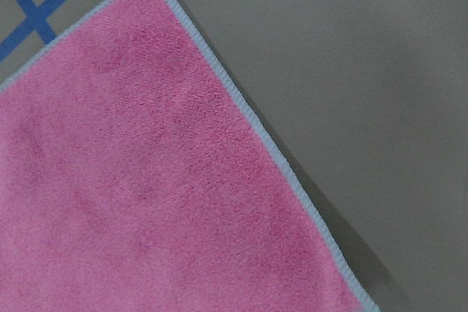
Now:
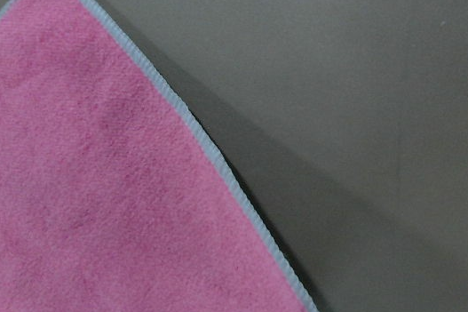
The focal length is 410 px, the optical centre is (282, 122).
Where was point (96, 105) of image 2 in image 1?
[173, 102]
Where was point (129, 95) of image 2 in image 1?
[205, 98]
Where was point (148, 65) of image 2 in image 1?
[228, 79]
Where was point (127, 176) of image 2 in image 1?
[194, 165]
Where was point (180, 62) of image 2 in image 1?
[254, 77]
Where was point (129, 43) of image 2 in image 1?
[213, 57]
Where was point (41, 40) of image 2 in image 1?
[133, 38]
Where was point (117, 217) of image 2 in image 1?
[181, 198]
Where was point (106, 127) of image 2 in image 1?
[181, 121]
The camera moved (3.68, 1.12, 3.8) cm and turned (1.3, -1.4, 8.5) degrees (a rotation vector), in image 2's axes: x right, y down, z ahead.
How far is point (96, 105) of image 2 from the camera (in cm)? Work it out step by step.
In image 1: (173, 102)
Lens distortion: small
Corrected for the turn = (173, 102) rotated by (-1.3, 1.4, -8.5) degrees = (183, 127)
Disparity in x = 183 − 96 = 87 px
Pixels from centre = 183 − 282 = -99 px
Depth = (focal length × move right − pixels from centre × move ahead) / disparity = (410 × 3.68 − (-99) × 3.8) / 87 = (1508.8 − (-376.2)) / 87 = 1885 / 87 = 21.7 cm
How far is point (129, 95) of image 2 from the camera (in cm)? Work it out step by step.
In image 1: (205, 98)
Lens distortion: small
Corrected for the turn = (205, 98) rotated by (-1.3, 1.4, -8.5) degrees = (213, 118)
Disparity in x = 213 − 129 = 84 px
Pixels from centre = 213 − 282 = -69 px
Depth = (focal length × move right − pixels from centre × move ahead) / disparity = (410 × 3.68 − (-69) × 3.8) / 84 = (1508.8 − (-262.2)) / 84 = 1771 / 84 = 21.1 cm
